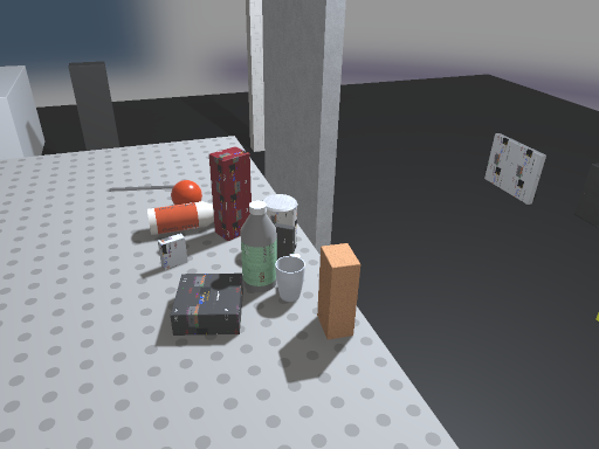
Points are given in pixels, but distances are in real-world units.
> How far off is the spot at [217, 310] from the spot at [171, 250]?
21.3 centimetres
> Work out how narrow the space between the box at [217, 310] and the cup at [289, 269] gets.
6.1 centimetres
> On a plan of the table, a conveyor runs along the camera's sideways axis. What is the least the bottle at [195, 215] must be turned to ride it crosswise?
70 deg
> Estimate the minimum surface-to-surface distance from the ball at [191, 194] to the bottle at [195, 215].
2.7 centimetres
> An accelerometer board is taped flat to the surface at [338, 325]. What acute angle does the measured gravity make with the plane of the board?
0 deg
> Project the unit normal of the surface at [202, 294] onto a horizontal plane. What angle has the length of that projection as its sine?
0 deg
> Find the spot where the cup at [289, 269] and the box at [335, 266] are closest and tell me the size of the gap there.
4.8 centimetres
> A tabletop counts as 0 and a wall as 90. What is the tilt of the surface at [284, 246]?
90 deg
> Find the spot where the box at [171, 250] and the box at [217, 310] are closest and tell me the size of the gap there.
8.7 centimetres
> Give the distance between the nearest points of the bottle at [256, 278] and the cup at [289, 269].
1.2 centimetres
